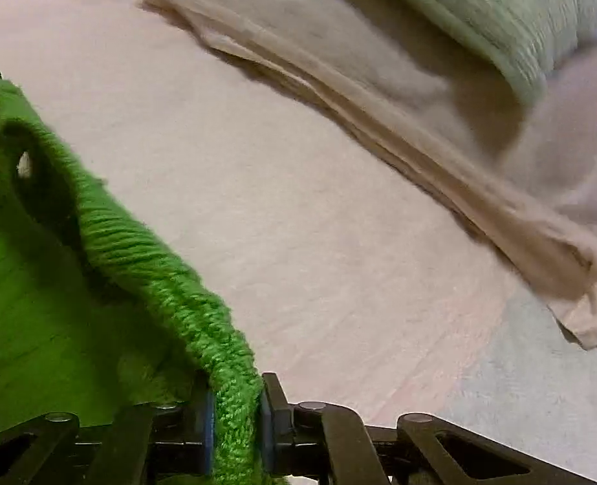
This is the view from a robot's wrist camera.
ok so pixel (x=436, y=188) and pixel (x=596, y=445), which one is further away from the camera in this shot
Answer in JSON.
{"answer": "pixel (x=436, y=188)"}

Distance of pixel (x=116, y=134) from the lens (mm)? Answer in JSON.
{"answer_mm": 411}

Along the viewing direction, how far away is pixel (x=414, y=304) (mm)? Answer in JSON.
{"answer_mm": 376}

